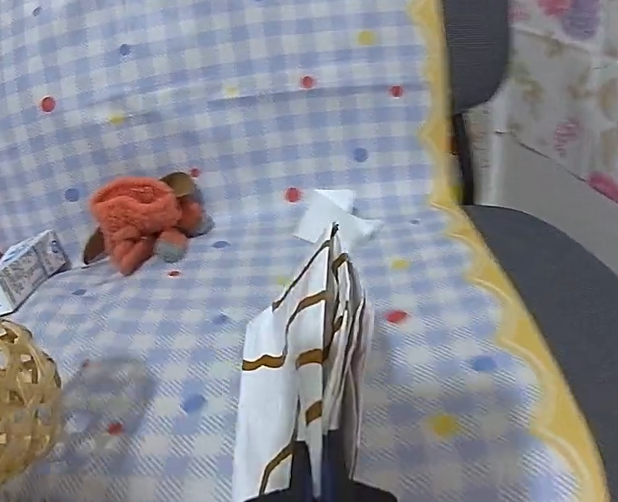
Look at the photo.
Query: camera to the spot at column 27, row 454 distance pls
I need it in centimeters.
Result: 17.2 cm
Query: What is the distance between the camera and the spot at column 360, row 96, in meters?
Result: 0.464 m
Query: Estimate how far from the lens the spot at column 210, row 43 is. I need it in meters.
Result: 0.438 m
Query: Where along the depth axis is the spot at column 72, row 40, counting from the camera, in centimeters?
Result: 41.7 cm
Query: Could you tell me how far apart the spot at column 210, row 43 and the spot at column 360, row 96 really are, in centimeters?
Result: 15.0 cm
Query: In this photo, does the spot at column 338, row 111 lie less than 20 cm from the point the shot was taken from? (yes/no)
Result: no
